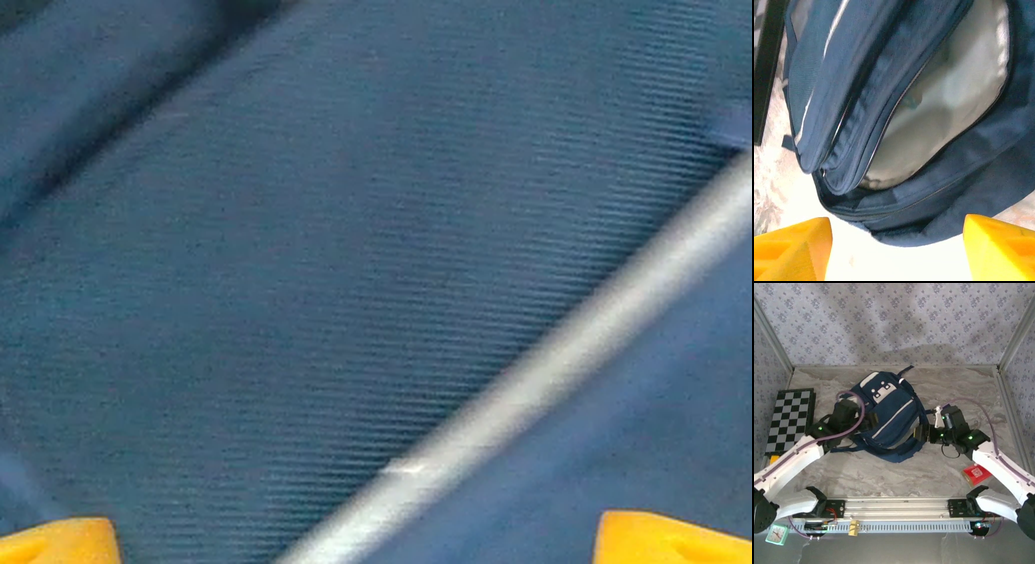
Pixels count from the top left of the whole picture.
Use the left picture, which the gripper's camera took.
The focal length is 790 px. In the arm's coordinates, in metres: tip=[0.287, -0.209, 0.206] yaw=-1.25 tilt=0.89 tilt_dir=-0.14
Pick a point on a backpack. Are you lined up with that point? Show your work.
Backpack: at (375, 183)
Spot straight below the gripper: (127, 536)
Gap right in the picture ≈ 0.049 m
Gap up in the picture ≈ 0.086 m
Picture right, in the arm's axes = (cos(yaw), sin(yaw)) = (cos(-1.25), sin(-1.25)) = (0.315, -0.949)
Picture up, in the arm's axes = (-sin(yaw), cos(yaw)) = (0.949, 0.315)
Move = gap right × picture right + gap up × picture up = 0.049 × (0.315, -0.949) + 0.086 × (0.949, 0.315) = (0.097, -0.019) m
Goal = tip + move = (0.287, -0.209) + (0.097, -0.019) = (0.384, -0.228) m
Length of the move = √(0.097² + (-0.019)²) = 0.099 m
Lined up (within 0.02 m)? 0.099 ≥ 0.02, so no
